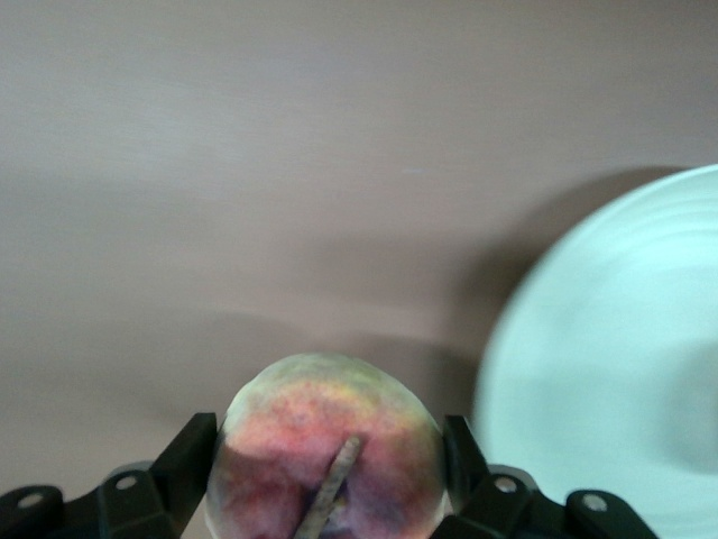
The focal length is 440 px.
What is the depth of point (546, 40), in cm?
20.1
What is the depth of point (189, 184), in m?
0.21
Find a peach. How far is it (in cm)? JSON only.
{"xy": [290, 420], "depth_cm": 12.9}
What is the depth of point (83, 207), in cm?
21.8
